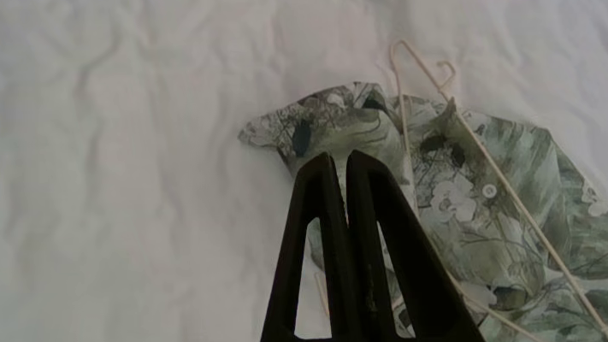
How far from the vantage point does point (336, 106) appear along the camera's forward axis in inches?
17.67

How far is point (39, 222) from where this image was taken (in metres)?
0.461

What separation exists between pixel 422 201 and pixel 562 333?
182mm

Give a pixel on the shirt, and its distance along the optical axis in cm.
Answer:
(557, 285), 50.8 cm

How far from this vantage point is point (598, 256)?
54.5cm

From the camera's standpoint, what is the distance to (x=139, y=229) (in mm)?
478

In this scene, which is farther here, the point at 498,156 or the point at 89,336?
the point at 498,156

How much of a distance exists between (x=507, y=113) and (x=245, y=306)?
32.3 centimetres

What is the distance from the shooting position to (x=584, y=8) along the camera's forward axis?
0.605 meters

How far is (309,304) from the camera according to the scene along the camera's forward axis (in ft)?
1.633

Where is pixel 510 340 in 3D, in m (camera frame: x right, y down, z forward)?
(0.187, 0.154, 0.495)

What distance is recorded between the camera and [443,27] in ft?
1.869

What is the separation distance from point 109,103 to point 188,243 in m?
0.143

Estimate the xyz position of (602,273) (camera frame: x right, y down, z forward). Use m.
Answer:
(0.288, 0.099, 0.534)

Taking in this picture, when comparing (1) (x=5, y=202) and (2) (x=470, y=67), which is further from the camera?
(2) (x=470, y=67)

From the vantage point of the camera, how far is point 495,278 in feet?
1.582

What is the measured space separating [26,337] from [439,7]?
493mm
